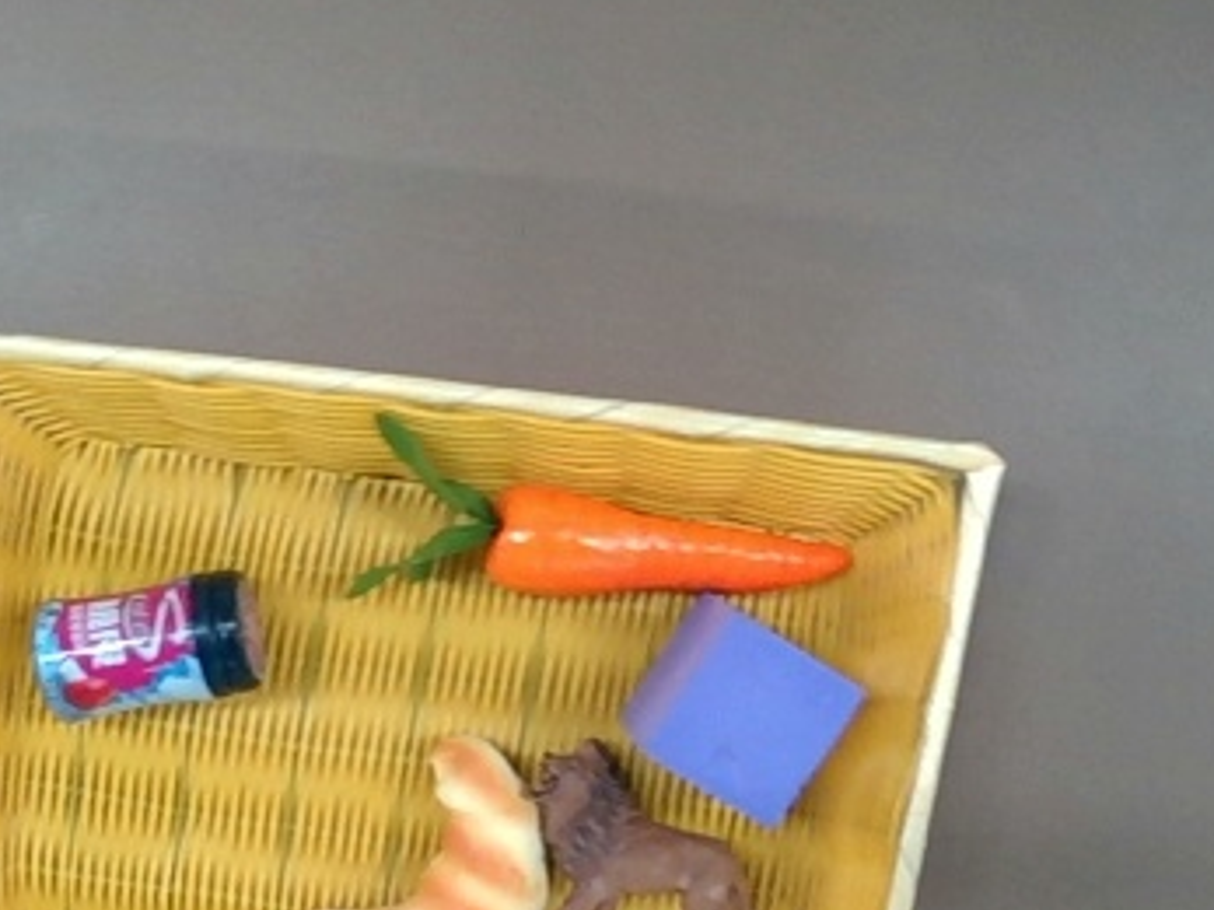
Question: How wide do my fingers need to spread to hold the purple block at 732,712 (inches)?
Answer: 2.8in

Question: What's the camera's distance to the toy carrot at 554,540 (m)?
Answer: Somewhere near 0.511m.

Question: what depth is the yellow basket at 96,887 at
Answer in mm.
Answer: Maybe 566mm.

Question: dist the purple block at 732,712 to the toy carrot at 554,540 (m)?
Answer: Best guess: 0.092m.

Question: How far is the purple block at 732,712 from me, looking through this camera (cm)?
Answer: Somewhere near 49.1cm.

